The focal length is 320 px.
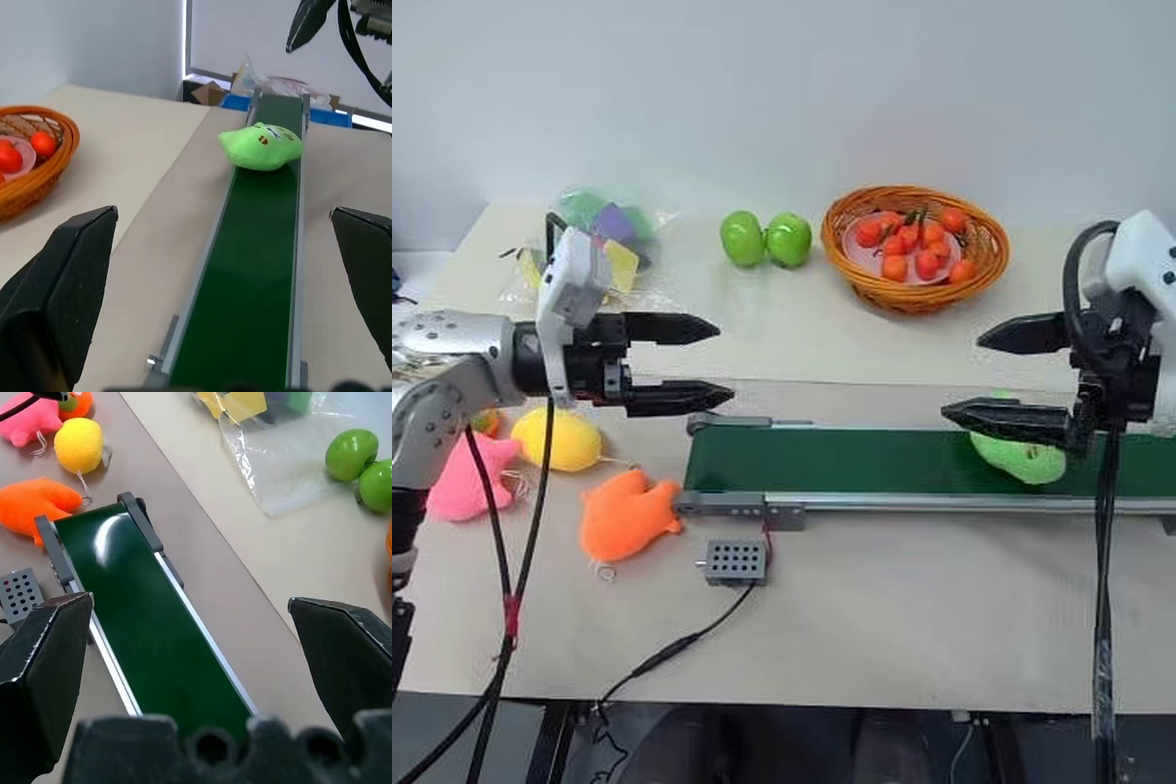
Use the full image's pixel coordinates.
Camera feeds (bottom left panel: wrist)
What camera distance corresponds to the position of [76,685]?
0.083m

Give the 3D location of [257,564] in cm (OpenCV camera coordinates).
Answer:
(7.9, -3.1, 42.8)

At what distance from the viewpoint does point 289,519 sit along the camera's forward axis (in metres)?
0.480

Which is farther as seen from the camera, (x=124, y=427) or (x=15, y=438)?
(x=124, y=427)

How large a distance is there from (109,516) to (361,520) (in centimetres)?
36.9

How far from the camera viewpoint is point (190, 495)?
482 mm

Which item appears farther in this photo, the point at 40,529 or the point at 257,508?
the point at 257,508

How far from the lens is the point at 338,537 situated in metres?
0.473

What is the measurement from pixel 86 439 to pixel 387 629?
47.1 centimetres

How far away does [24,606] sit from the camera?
0.316 metres

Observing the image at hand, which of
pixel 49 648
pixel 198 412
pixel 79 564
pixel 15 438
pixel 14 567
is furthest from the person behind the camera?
pixel 198 412

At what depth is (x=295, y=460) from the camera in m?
0.546

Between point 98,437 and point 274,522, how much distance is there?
28.5cm

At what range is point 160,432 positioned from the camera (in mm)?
552

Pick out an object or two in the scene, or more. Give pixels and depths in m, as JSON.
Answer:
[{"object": "belt", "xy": [149, 638], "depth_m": 0.267}]

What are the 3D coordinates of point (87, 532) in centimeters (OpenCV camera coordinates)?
(-11.4, -5.9, 33.2)

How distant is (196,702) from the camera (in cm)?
24.4

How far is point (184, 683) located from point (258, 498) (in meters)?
0.335
